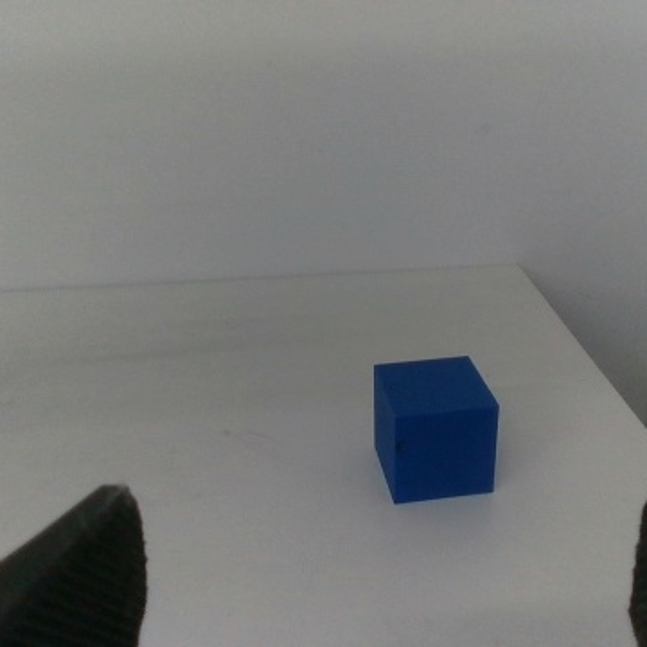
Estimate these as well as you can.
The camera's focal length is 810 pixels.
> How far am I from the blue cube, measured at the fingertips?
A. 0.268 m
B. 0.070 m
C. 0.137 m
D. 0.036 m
A
